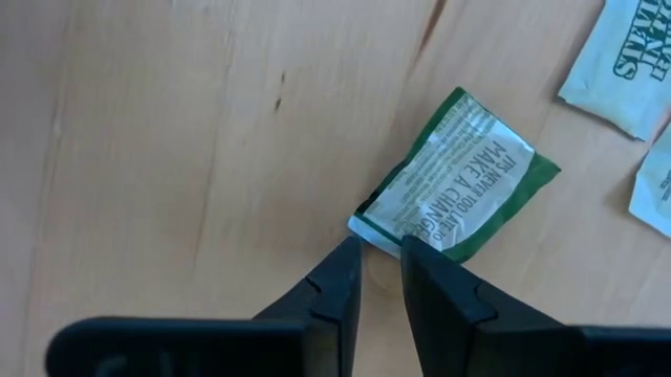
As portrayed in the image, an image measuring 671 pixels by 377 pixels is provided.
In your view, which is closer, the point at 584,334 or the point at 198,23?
the point at 584,334

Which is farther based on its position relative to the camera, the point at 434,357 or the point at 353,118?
the point at 353,118

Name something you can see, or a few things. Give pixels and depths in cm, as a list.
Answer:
- green-edged packet [451, 204]: 10.1 cm

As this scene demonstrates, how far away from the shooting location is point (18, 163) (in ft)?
0.29

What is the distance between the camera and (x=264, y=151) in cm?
9.6

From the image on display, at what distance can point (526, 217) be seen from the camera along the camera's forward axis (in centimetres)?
10.7

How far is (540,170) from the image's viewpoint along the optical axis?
10.2cm

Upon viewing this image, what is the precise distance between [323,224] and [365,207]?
0.044ft

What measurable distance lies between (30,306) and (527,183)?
0.15 m

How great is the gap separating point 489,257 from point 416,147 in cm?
4.3

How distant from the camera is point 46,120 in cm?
8.9

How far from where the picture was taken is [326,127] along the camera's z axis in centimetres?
9.6

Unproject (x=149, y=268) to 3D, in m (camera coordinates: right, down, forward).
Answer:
(-0.055, 0.022, 0.098)

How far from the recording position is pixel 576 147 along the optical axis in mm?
105

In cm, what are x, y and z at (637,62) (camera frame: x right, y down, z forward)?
(8.9, -3.9, 10.0)

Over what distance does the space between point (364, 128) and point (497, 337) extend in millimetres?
64

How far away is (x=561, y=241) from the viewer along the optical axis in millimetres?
110
